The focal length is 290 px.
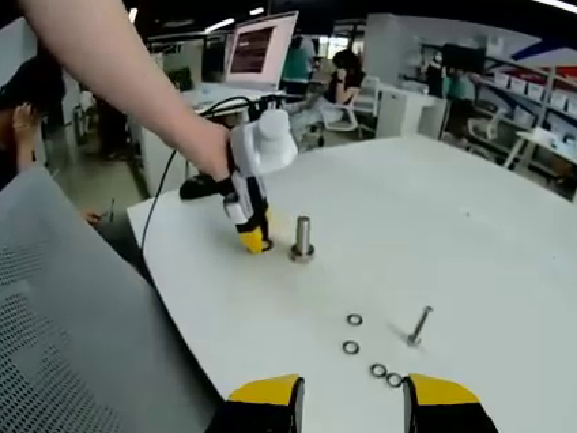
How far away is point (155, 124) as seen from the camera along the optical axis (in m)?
0.31

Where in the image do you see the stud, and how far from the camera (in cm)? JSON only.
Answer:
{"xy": [301, 240], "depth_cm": 40.5}

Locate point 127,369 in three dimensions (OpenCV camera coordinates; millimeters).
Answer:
(-164, 137, 218)

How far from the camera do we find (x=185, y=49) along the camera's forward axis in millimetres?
4555

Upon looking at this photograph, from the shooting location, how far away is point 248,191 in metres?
0.38

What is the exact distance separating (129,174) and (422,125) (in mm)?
3722

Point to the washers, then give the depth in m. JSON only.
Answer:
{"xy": [351, 346], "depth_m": 0.288}

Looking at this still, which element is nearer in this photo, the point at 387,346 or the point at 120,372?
the point at 120,372

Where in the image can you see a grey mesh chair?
(22, 375)

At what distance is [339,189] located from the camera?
0.63 meters

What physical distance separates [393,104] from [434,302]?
3.47 m

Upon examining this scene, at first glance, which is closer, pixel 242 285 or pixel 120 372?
pixel 120 372

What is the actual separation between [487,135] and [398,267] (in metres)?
4.29

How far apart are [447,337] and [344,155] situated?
64.2 centimetres

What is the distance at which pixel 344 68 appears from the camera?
2.27 m

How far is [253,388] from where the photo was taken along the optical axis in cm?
8.8

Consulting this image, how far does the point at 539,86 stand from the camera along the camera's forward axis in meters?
3.02

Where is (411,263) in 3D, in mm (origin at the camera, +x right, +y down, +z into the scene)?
(188, 70, 408)

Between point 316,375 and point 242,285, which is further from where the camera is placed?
point 242,285

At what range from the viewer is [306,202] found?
0.58m
